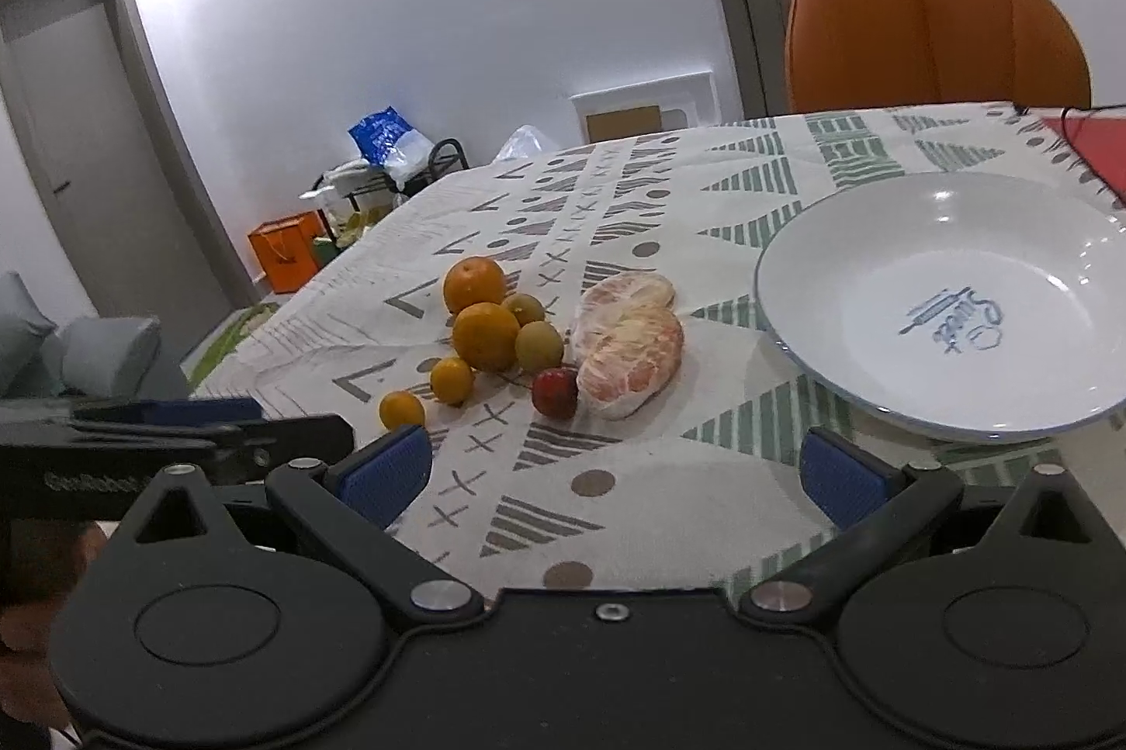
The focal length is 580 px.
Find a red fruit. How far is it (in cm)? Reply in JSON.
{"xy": [556, 392], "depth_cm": 25.9}
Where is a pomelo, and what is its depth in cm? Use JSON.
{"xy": [632, 348], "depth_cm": 26.7}
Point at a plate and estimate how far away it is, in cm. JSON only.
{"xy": [814, 321], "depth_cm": 25.7}
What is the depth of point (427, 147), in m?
1.926
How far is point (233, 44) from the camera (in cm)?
190.9
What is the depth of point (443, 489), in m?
0.245
